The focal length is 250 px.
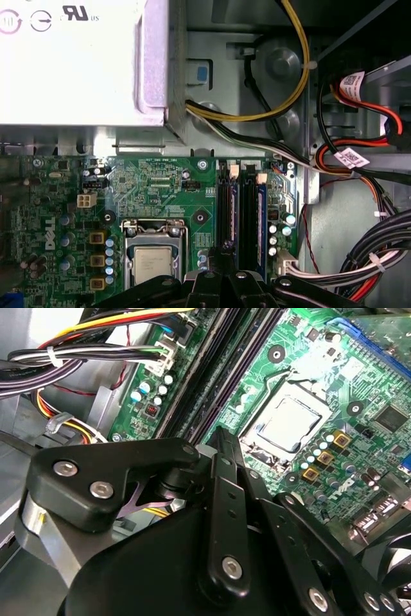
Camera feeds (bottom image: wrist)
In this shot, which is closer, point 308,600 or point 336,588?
point 308,600

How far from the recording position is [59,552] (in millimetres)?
67

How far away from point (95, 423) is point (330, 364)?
18.8cm

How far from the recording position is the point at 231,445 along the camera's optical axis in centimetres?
14.8

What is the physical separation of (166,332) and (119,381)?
60mm

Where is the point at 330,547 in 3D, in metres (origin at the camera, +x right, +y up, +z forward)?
(0.048, -0.033, 0.095)

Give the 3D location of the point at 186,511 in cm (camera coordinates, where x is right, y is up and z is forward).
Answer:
(-0.6, -1.7, 8.7)

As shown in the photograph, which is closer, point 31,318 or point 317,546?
point 317,546

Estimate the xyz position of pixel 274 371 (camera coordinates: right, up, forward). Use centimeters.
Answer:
(5.0, 6.4, 18.2)

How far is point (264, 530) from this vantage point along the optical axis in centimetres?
8.9

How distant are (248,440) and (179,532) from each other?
0.143m

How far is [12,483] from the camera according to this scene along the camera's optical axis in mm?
132

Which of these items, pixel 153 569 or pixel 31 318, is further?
pixel 31 318

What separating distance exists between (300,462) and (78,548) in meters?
0.189

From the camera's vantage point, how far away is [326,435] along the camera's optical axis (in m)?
0.202

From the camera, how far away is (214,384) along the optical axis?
181mm

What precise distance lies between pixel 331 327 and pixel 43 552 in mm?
199

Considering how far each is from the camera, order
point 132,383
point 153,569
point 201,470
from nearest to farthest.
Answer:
point 153,569 < point 201,470 < point 132,383

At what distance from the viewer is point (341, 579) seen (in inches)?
3.38

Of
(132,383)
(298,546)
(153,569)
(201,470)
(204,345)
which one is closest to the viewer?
(153,569)

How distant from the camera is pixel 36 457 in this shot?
0.234ft

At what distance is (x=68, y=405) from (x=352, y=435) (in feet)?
0.782

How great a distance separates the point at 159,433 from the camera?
0.623 feet
